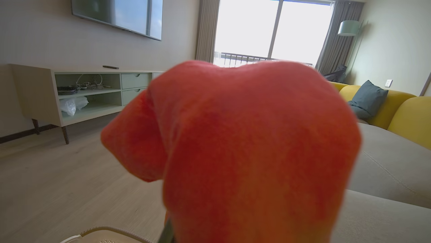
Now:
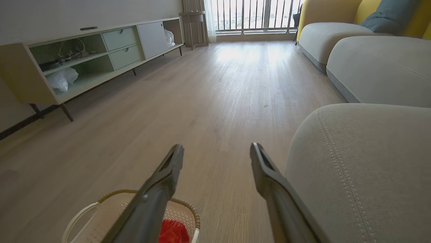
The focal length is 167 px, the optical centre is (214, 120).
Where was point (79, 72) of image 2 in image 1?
[90, 101]
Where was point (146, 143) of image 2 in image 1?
[134, 182]
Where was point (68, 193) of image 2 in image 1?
[44, 219]
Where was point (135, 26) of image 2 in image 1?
[151, 73]
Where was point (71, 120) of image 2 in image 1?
[67, 143]
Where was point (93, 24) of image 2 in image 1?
[115, 63]
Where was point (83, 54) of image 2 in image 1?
[99, 87]
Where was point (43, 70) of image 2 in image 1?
[59, 94]
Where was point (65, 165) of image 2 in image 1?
[48, 188]
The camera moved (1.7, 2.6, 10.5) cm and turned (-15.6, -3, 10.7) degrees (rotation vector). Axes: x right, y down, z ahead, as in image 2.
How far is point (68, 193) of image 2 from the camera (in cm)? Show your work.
In image 1: (44, 219)
Lens distortion: too large to triangulate
Estimated depth ≈ 64.5 cm
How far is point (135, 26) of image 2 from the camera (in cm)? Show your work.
In image 1: (151, 73)
Lens distortion: small
Without the rotation = (151, 73) rotated by (15.6, 3, -10.7) degrees = (142, 34)
Parallax in y = 34 − 26 = 8 px, too small to triangulate
Estimated depth ≈ 150.5 cm
